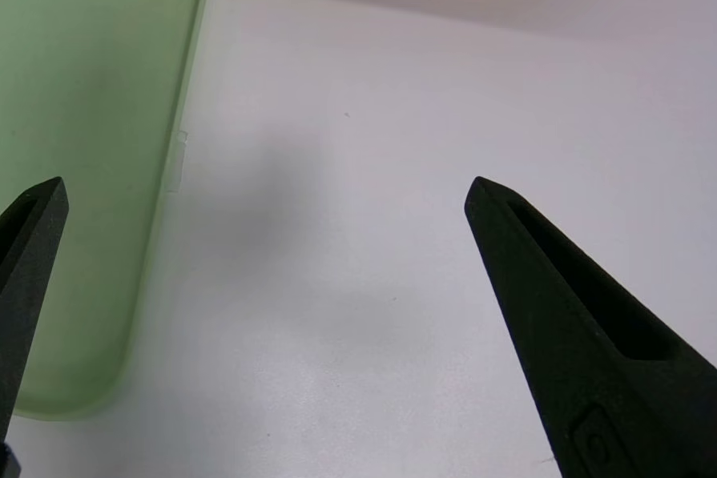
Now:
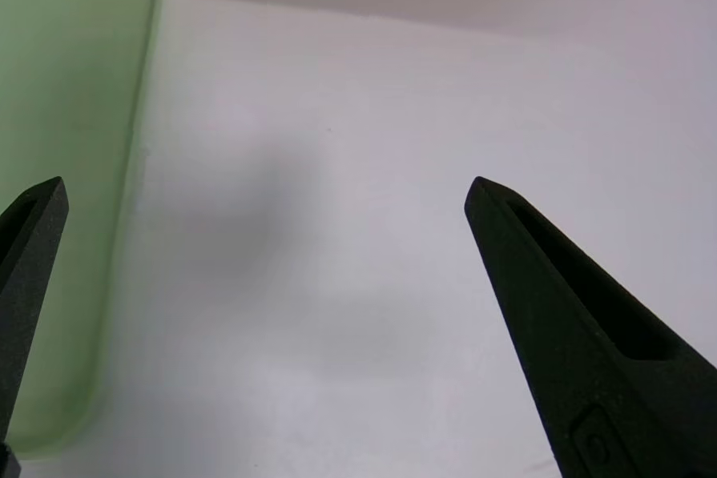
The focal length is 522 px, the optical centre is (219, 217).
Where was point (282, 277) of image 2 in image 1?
[311, 265]
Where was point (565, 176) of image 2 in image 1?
[598, 183]
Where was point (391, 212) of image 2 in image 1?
[422, 208]
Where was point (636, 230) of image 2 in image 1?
[667, 240]
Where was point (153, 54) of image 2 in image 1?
[196, 40]
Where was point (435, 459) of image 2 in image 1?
[452, 453]
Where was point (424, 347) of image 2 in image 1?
[448, 342]
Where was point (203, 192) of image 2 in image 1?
[239, 178]
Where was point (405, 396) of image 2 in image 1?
[426, 389]
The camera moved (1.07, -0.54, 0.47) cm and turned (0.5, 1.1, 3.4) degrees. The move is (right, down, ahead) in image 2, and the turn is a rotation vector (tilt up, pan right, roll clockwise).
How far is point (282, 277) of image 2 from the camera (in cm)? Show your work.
Same point in image 1: (311, 265)
Lens distortion: small
Without the rotation = (311, 265) rotated by (-0.5, -1.1, -3.4) degrees = (304, 264)
Disparity in x = 304 − 282 = 22 px
Pixels from centre = 304 − 219 = 85 px
Depth = (focal length × move right − pixels from centre × move ahead) / disparity = (522 × 1.07 − 85 × 0.47) / 22 = (558.54 − 39.95) / 22 = 518.59 / 22 = 23.6 cm
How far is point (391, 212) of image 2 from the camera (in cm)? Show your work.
Same point in image 1: (422, 208)
Lens distortion: small
Without the rotation = (422, 208) rotated by (-0.5, -1.1, -3.4) degrees = (410, 201)
Disparity in x = 410 − 391 = 19 px
Pixels from centre = 410 − 219 = 191 px
Depth = (focal length × move right − pixels from centre × move ahead) / disparity = (522 × 1.07 − 191 × 0.47) / 19 = (558.54 − 89.77) / 19 = 468.77 / 19 = 24.7 cm
